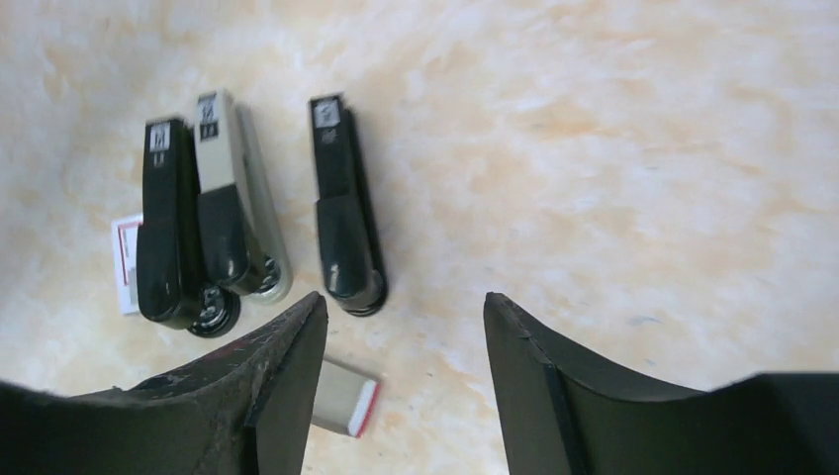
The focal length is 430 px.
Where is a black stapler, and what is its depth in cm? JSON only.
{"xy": [184, 304], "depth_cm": 24.6}
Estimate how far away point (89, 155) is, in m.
0.33
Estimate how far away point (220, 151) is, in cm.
27.5
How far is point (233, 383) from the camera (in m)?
0.07
